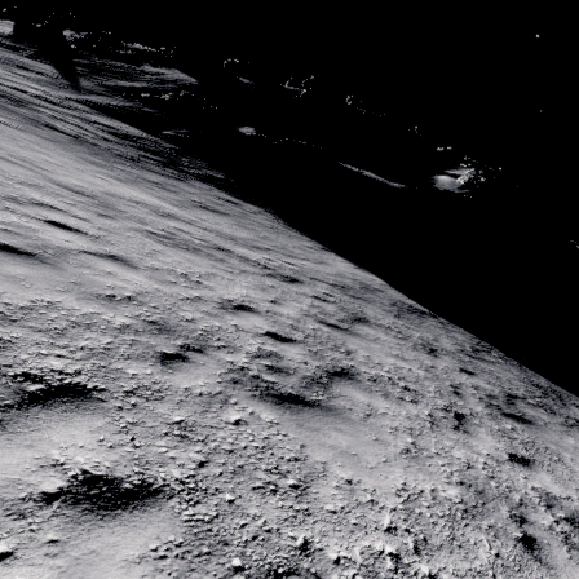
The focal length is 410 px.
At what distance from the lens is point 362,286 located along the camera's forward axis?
47.8ft

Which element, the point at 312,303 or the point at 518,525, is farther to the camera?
the point at 312,303

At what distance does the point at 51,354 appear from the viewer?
382 centimetres

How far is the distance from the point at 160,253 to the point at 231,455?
5642mm

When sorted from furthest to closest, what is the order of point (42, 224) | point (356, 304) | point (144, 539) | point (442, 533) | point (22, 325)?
1. point (356, 304)
2. point (42, 224)
3. point (22, 325)
4. point (442, 533)
5. point (144, 539)

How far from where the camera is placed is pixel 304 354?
6.46 m

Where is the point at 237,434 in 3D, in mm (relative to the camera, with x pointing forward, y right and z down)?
(3812, -446, 1293)

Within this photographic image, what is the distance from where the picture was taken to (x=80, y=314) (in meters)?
4.71

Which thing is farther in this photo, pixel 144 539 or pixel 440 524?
pixel 440 524

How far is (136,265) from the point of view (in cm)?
705

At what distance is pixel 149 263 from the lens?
295 inches

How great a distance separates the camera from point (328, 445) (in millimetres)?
4271

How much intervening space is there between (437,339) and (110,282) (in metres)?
9.58

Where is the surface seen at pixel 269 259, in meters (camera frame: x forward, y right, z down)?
(12.70, -0.55, -0.94)

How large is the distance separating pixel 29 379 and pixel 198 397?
138 cm

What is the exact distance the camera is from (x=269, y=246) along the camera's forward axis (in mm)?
14369

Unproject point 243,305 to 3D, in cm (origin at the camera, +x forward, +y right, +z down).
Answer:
(750, -78, 28)

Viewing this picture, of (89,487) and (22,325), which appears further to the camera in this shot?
(22,325)

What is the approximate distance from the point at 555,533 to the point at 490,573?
5.56 feet

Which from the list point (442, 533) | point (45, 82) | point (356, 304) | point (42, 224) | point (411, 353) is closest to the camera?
point (442, 533)

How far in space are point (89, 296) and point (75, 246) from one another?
1.87 meters

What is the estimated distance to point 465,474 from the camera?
489 cm

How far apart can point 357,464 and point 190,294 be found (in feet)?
12.8
